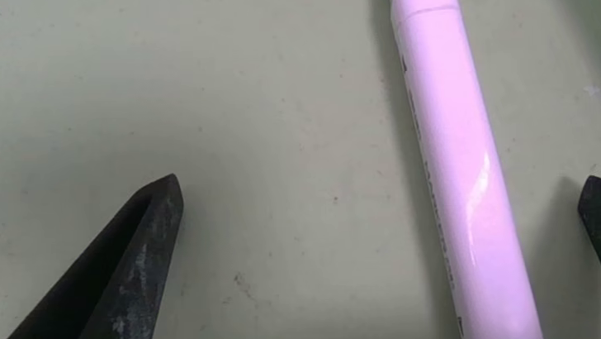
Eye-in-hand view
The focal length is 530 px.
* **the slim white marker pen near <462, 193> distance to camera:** 0.11 meters.
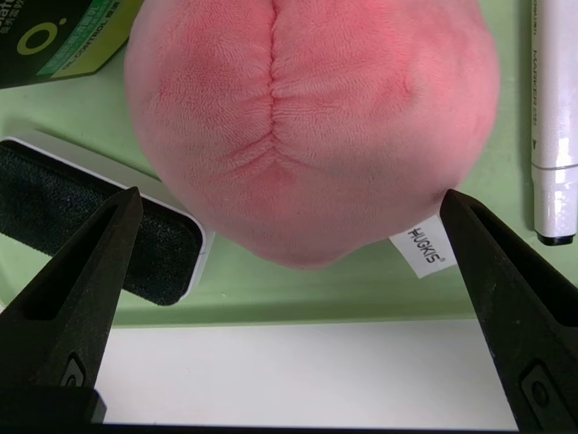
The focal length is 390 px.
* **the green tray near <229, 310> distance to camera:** 0.24 meters.
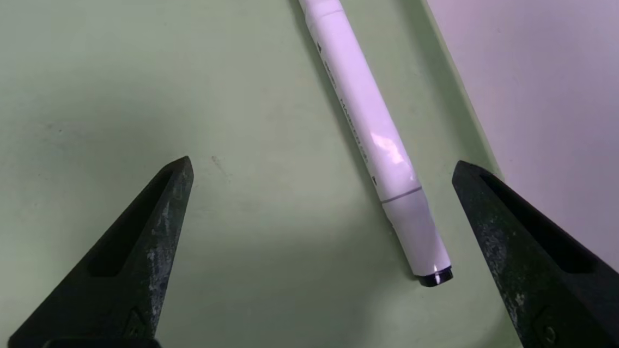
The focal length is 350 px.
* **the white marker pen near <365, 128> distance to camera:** 0.14 meters.
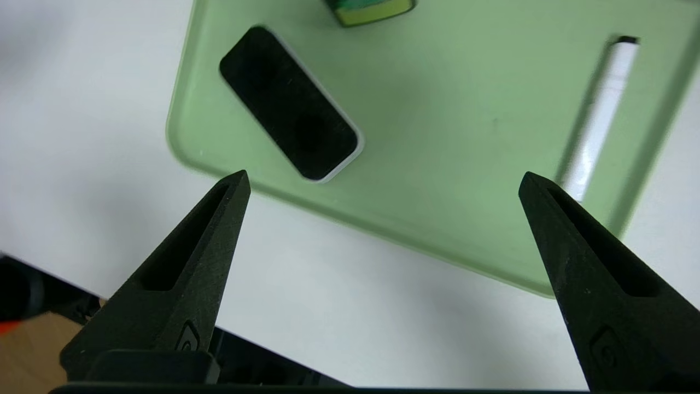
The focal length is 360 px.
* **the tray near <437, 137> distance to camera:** 0.28 meters.
